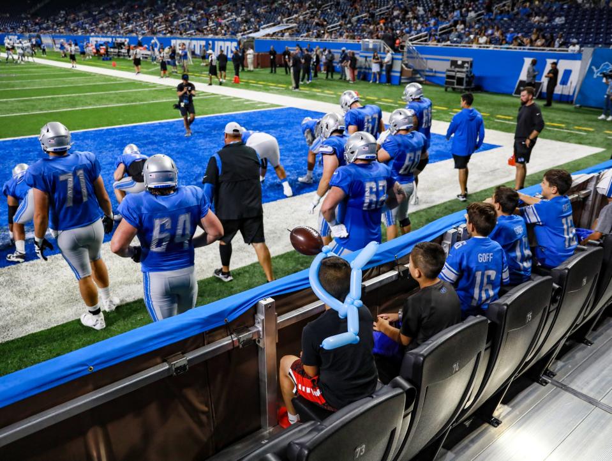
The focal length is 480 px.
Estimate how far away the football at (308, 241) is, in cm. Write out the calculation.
Edge pixels: (290, 240), (323, 240)
Physical size ≈ 20.3 cm
Size in pixels = 323 − 290 = 33 px
Distance from the camera = focal length × physical size ÷ size in pixels = 480 × 20.3 ÷ 33 = 295.3 cm
